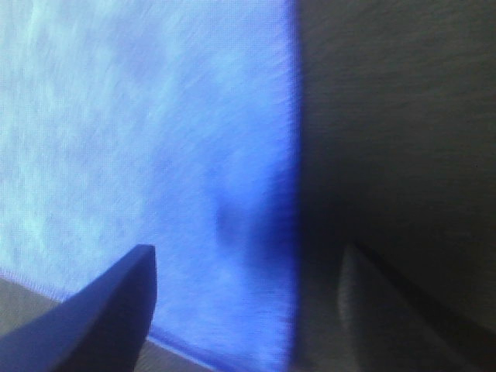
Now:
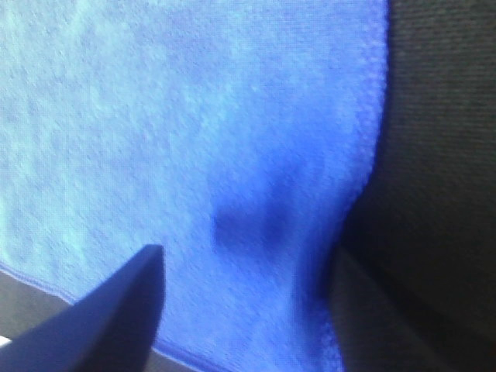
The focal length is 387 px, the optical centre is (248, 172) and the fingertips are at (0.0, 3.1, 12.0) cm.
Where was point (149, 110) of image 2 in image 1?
[97, 105]
